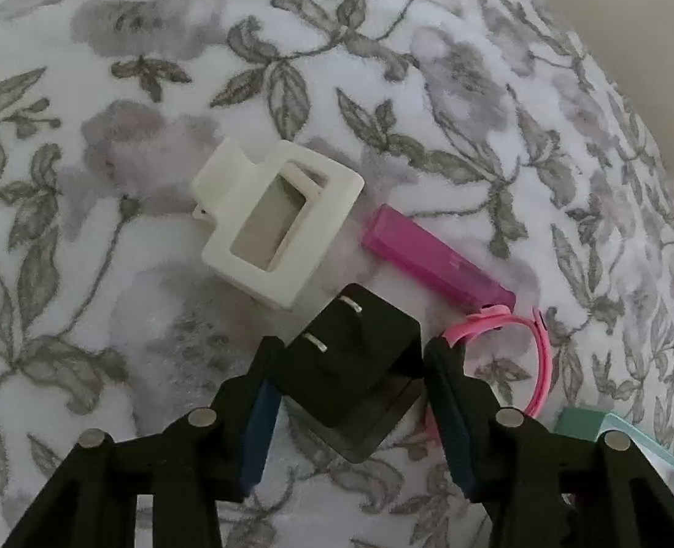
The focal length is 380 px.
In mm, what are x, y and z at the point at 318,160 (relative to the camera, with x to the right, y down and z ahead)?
(-6, -38, 124)

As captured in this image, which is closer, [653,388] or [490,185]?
[490,185]

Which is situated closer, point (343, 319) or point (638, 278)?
point (343, 319)

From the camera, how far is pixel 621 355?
214mm

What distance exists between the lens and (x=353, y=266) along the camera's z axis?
15.2 centimetres

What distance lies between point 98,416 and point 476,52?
271 mm

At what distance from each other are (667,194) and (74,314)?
484 mm

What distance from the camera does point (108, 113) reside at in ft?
0.41

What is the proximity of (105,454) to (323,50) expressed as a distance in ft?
0.59

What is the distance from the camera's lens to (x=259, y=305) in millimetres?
138

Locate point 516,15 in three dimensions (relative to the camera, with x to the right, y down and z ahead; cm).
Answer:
(14.0, -20.1, 22.0)

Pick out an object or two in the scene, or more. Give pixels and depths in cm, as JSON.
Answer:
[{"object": "black plug adapter", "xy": [346, 381], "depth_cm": 9.6}]

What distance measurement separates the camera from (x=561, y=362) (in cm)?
18.8

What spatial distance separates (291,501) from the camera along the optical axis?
0.436 feet

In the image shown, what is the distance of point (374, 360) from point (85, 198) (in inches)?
4.69

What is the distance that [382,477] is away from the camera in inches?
5.79

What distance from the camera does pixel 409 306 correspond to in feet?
0.52

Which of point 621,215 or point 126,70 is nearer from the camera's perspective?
point 126,70
